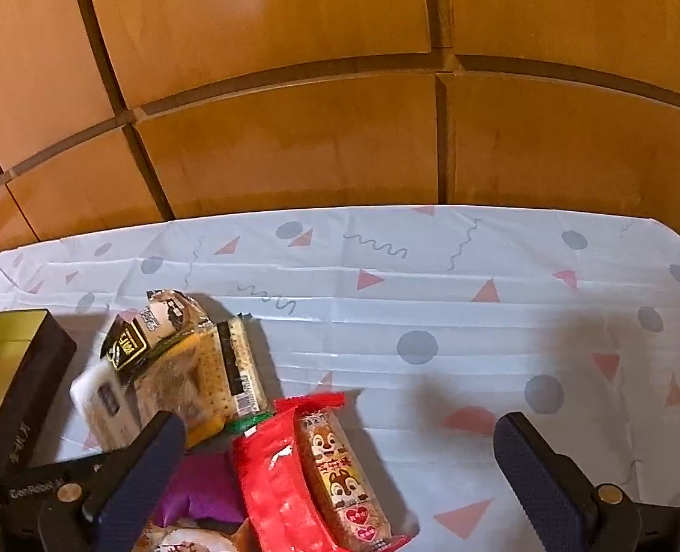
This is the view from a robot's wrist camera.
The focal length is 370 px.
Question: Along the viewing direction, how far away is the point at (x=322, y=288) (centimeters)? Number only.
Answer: 33.0

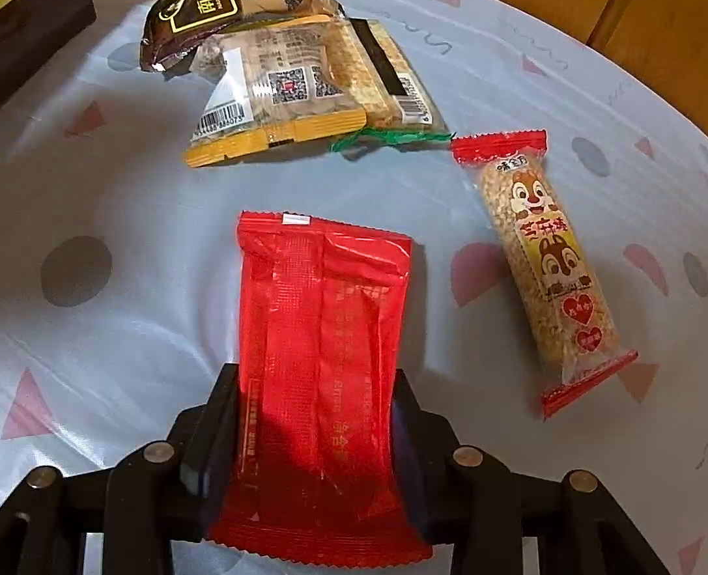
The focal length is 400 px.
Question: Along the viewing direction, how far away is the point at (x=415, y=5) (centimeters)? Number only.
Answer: 24.8

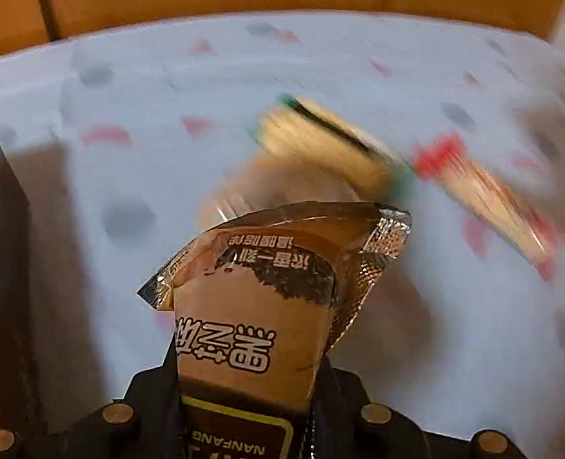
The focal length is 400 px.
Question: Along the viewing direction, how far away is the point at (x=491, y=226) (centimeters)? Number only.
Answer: 25.5

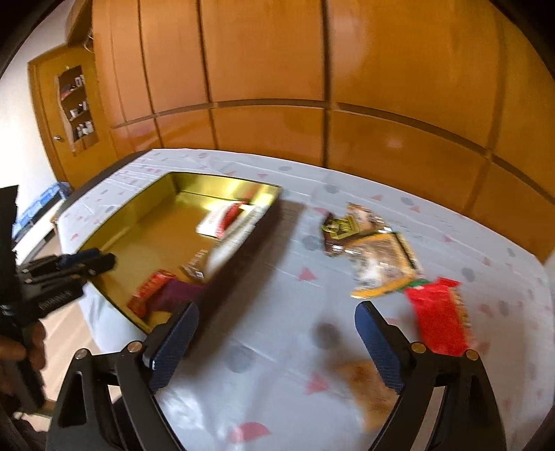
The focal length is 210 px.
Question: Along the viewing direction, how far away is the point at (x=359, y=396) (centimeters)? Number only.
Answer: 16.0

